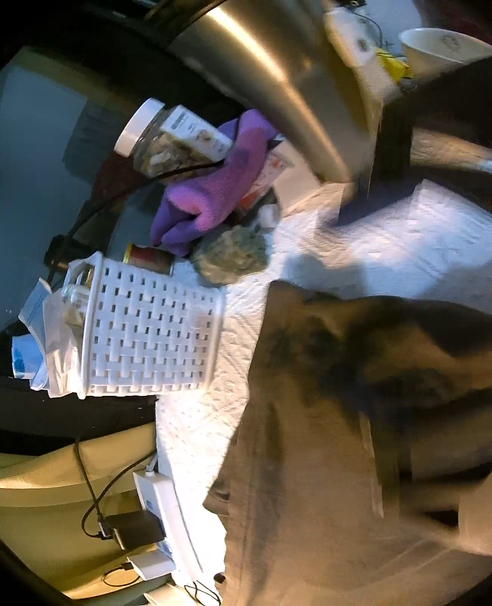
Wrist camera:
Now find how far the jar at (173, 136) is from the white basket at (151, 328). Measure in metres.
0.164 m
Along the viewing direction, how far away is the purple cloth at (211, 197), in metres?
0.157 m
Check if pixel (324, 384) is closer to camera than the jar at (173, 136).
Yes
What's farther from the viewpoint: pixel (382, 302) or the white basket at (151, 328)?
The white basket at (151, 328)
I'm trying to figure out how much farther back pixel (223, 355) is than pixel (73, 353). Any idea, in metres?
0.087 m
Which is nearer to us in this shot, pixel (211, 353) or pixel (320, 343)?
Pixel (320, 343)
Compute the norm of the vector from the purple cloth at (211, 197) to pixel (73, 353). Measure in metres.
0.141 m
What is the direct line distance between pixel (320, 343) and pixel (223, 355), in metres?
0.092 m
